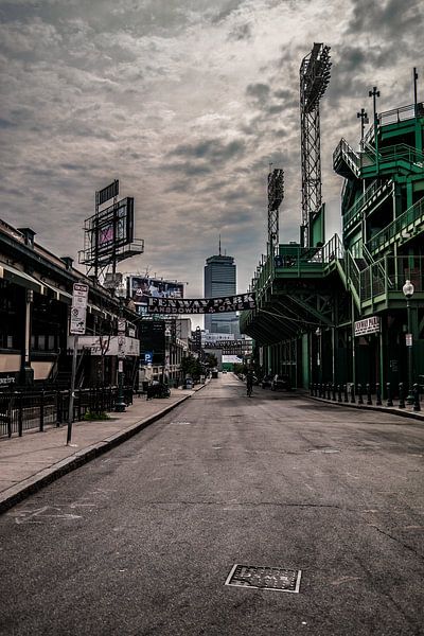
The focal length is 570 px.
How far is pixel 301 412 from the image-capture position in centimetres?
2247

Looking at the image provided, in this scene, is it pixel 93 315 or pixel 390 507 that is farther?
pixel 93 315

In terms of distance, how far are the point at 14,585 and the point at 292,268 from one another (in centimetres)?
3686

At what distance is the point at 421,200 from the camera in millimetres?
28375

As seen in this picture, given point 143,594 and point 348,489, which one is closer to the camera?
point 143,594

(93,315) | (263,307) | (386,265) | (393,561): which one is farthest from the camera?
(263,307)

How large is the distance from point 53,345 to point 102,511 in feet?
80.2

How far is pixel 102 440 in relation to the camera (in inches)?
484

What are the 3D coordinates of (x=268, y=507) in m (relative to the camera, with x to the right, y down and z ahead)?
(0.65, 2.18, 6.52)

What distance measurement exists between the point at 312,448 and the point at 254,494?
4443mm

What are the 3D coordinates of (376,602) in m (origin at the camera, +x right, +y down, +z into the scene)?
(1.13, 1.95, 3.89)

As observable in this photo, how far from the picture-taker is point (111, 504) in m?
6.83

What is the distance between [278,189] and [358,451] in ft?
211

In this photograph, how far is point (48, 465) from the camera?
8.83 m

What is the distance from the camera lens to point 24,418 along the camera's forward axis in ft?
44.5

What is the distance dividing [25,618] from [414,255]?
1099 inches

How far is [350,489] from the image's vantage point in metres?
7.45

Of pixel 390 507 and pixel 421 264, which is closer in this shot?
pixel 390 507

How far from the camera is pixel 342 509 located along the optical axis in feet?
21.0

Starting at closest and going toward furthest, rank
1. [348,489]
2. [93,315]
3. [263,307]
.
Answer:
[348,489]
[93,315]
[263,307]

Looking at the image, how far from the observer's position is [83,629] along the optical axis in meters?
3.52

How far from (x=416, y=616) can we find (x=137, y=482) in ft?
16.8

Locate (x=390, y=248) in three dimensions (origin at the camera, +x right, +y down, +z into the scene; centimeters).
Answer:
(1047, -407, 3319)
